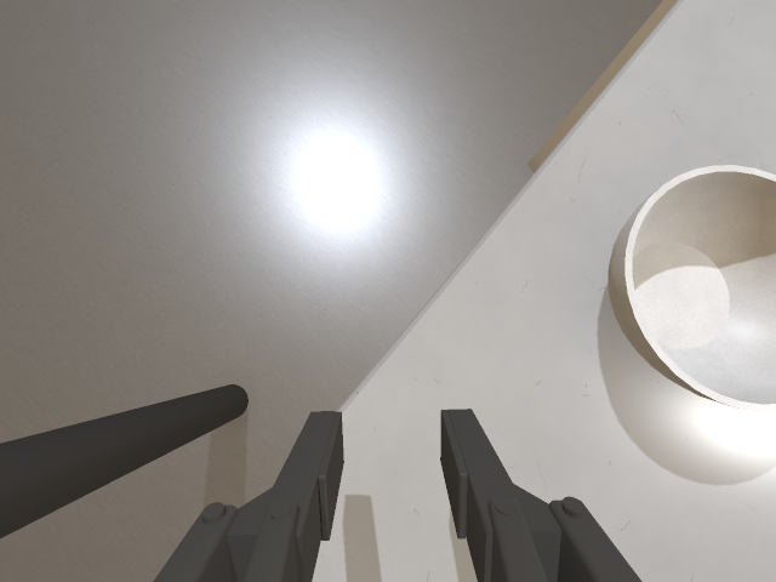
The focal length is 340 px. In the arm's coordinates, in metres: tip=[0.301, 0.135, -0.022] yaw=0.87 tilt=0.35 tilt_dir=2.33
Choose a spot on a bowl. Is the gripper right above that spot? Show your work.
Bowl: at (703, 284)
Where the gripper would land: (387, 415)
Gap right in the picture ≈ 0.161 m
Gap up in the picture ≈ 0.061 m
Picture right, in the arm's axes = (cos(yaw), sin(yaw)) = (cos(0.87), sin(0.87)) = (0.645, 0.764)
Picture up, in the arm's axes = (-sin(yaw), cos(yaw)) = (-0.764, 0.645)
Move = gap right × picture right + gap up × picture up = 0.161 × (0.645, 0.764) + 0.061 × (-0.764, 0.645) = (0.057, 0.162) m
New position = tip + move = (0.301, 0.135) + (0.057, 0.162) = (0.358, 0.297) m
Length of the move = √(0.057² + 0.162²) = 0.172 m
Lined up (within 0.02 m)? 0.172 ≥ 0.02, so no
